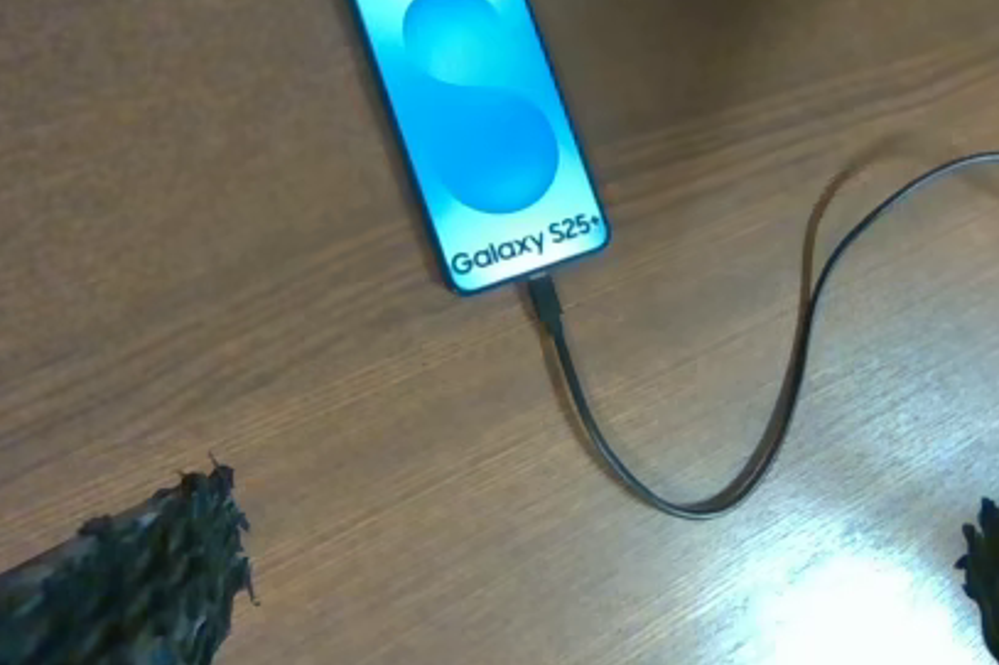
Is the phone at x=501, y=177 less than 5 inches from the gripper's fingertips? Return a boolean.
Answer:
False
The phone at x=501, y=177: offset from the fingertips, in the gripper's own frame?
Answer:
Left: 2.0 inches, then down: 1.9 inches, then forward: 9.9 inches
